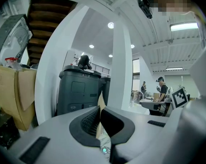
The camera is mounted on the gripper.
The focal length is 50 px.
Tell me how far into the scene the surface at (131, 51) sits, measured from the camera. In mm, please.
Approx. 761 millimetres.
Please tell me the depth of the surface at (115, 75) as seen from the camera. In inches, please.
Approx. 29.4 inches.
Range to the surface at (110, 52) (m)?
Approx. 6.252 metres.
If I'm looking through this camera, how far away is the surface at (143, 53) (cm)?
Approx. 199.3 centimetres.
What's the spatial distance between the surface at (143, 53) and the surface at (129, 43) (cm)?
Approx. 197.8 centimetres.
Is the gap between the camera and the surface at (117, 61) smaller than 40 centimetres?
No.
